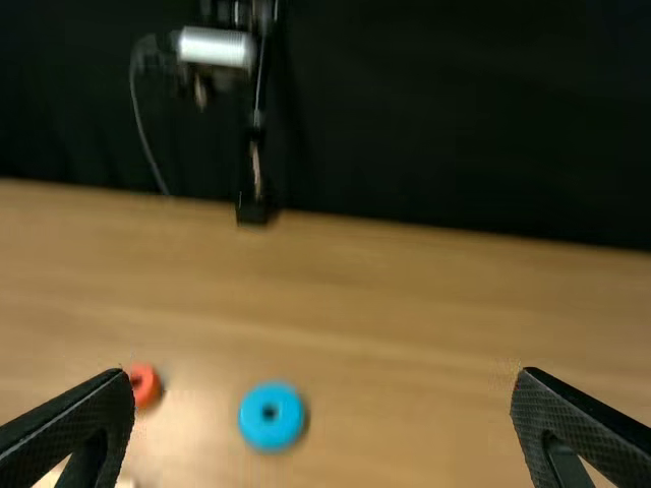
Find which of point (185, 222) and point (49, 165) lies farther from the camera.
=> Point (49, 165).
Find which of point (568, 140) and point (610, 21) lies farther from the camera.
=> Point (568, 140).
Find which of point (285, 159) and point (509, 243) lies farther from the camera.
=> Point (285, 159).
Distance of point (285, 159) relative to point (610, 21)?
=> Around 491 millimetres.
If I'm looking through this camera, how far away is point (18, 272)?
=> Around 537 millimetres.
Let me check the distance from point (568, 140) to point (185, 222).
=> Around 591 millimetres.
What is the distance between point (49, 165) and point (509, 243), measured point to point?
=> Around 917 millimetres.
